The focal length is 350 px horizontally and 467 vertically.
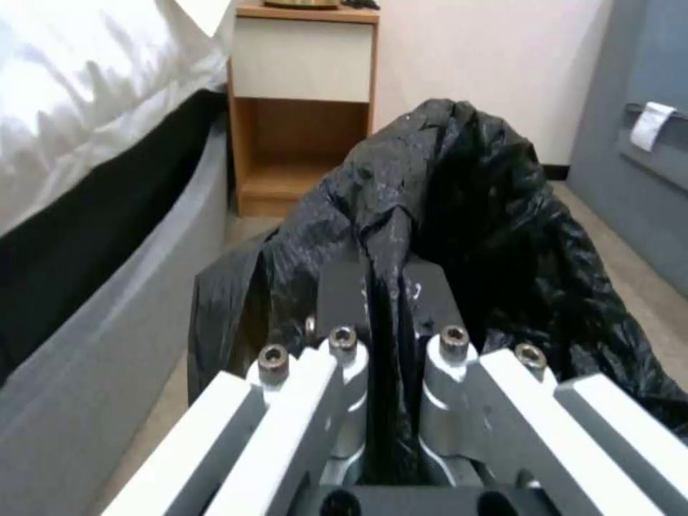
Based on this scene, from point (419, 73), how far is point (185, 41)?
0.848 meters

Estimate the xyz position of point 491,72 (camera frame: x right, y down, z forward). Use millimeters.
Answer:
(531, -494, 1251)

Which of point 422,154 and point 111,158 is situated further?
point 111,158

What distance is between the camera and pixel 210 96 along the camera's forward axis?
0.983 m

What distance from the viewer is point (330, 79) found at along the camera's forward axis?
0.934 m

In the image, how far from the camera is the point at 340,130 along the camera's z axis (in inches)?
50.89

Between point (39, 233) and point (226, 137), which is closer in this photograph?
point (39, 233)

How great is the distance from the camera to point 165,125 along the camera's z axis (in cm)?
72.0

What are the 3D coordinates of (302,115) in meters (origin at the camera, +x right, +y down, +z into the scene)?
(-0.150, -0.382, 1.274)

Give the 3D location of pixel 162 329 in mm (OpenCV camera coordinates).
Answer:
(-317, 97, 608)

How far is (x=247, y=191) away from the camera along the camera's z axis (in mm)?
1065

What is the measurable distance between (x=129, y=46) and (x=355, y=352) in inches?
22.53

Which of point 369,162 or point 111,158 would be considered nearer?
point 369,162

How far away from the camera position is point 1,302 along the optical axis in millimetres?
369

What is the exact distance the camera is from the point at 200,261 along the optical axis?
0.736 meters

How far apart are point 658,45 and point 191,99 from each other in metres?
1.365

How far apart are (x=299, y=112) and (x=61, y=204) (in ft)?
3.015

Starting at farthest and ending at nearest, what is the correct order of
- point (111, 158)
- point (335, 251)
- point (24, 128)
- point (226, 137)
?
point (226, 137) → point (111, 158) → point (24, 128) → point (335, 251)

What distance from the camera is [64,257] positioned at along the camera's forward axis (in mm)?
441

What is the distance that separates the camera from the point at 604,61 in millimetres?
1199

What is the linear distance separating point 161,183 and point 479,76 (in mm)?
1088

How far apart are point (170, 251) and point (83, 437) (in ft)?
0.810

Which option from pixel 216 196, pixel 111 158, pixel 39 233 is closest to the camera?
pixel 39 233
